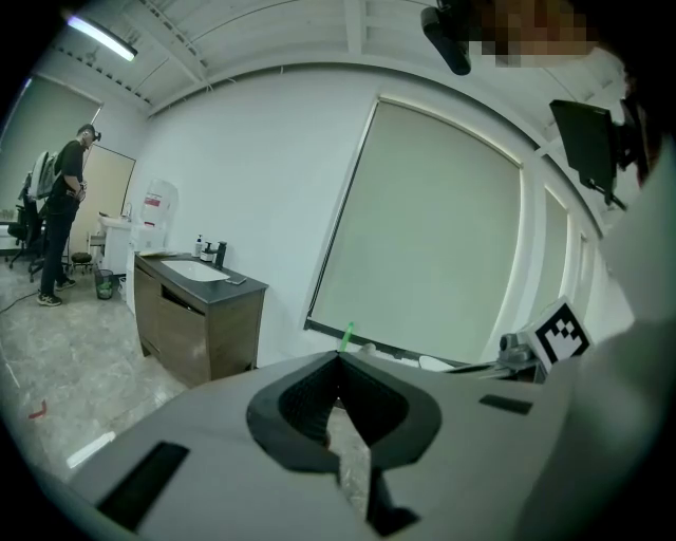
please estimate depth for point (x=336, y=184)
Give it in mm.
904 millimeters
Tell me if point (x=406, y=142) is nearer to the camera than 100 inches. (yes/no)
Yes
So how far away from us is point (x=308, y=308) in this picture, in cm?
115.9 centimeters
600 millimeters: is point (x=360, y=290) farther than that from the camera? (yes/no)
Yes
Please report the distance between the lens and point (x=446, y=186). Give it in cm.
101.3 centimeters
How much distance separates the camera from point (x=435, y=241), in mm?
1051 millimeters
